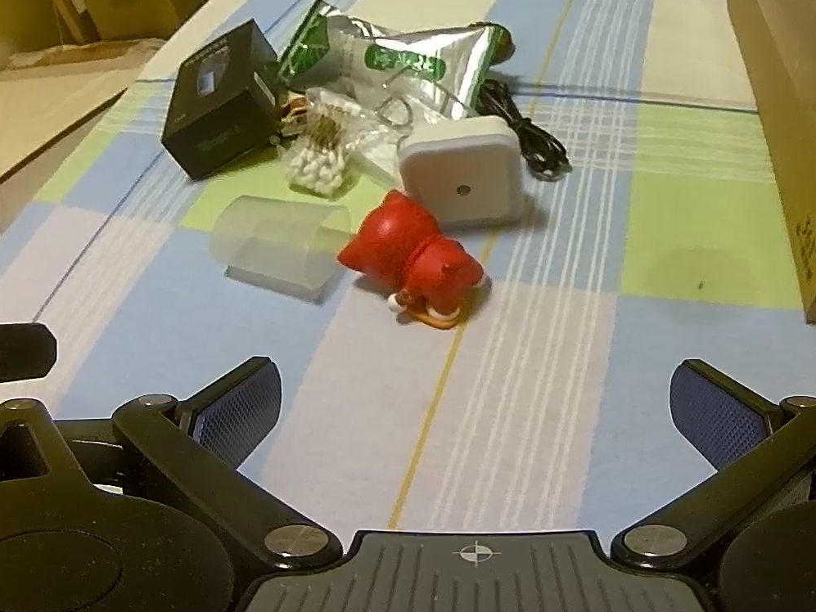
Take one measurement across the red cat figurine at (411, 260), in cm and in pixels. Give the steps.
Physical span ≈ 6.8 cm
Edge pixels: (364, 220), (465, 306)
Span in pixels = sqrt((465 - 364)^2 + (306 - 220)^2) = 133 px
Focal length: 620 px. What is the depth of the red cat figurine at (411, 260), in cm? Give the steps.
Depth = focal length * physical span / span in pixels = 620 * 6.8 / 133 = 31.7 cm
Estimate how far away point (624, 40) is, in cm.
47.9
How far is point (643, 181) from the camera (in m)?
0.367
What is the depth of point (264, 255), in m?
0.329
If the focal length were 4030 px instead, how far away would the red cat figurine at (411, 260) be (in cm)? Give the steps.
Depth = focal length * physical span / span in pixels = 4030 * 6.8 / 133 = 206.0 cm
